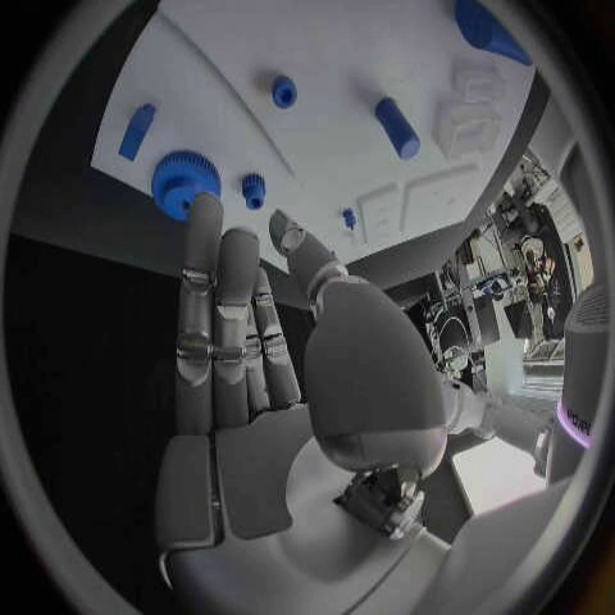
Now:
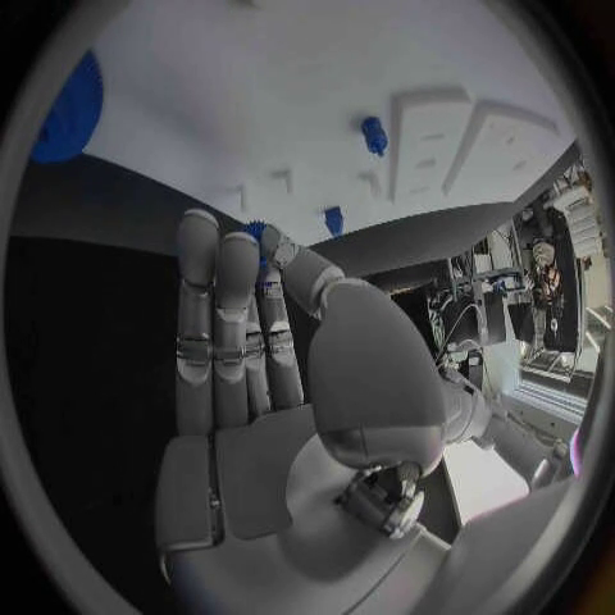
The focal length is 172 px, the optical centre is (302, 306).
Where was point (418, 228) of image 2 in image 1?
[393, 256]
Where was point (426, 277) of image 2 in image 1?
[418, 293]
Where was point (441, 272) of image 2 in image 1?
[431, 286]
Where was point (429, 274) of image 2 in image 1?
[422, 290]
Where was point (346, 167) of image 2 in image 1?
[336, 232]
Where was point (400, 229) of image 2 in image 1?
[379, 259]
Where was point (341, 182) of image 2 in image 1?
[334, 239]
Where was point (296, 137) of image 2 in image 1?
[310, 223]
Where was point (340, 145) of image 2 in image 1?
[332, 223]
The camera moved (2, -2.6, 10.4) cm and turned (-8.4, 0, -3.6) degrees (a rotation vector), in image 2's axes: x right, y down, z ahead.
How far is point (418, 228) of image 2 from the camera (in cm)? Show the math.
In image 1: (393, 256)
Lens distortion: too large to triangulate
Depth by eye: about 25.4 cm
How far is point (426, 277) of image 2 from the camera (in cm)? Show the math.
In image 1: (418, 293)
Lens distortion: too large to triangulate
Depth by eye: about 117.5 cm
